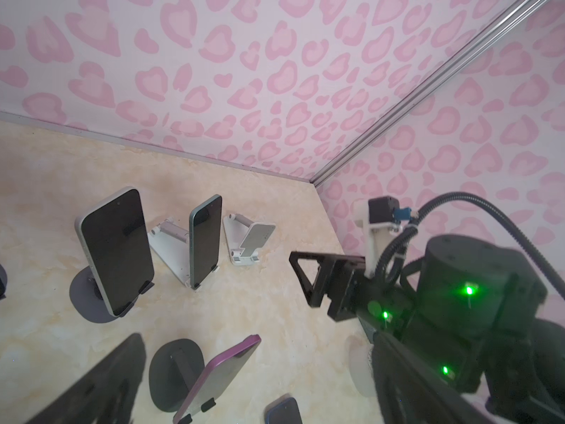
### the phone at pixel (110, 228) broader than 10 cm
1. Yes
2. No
2.

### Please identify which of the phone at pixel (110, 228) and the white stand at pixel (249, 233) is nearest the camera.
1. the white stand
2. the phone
2.

